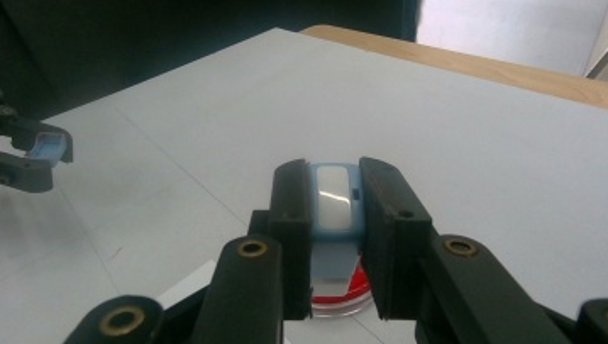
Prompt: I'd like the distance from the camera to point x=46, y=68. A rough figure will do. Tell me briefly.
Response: Depth: 101cm.

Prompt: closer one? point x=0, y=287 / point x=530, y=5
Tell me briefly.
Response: Point x=0, y=287, by the look of it.

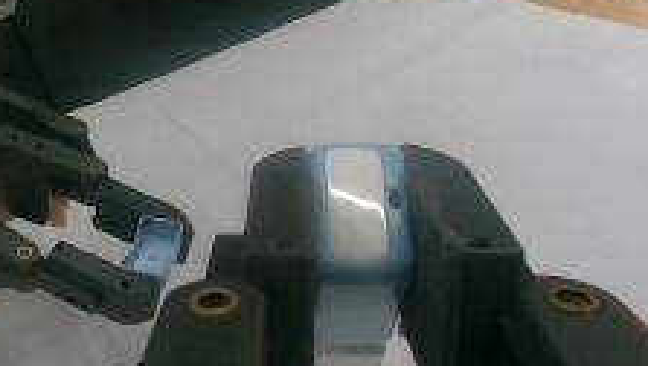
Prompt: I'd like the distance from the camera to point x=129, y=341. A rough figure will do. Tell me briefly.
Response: Depth: 29cm.

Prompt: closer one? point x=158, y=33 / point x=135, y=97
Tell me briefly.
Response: Point x=135, y=97, by the look of it.

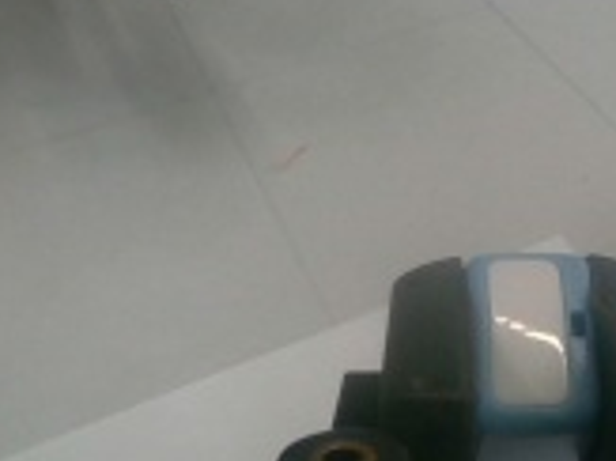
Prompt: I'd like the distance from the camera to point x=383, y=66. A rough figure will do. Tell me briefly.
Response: Depth: 24cm.

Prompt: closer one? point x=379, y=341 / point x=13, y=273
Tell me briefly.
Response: Point x=379, y=341, by the look of it.

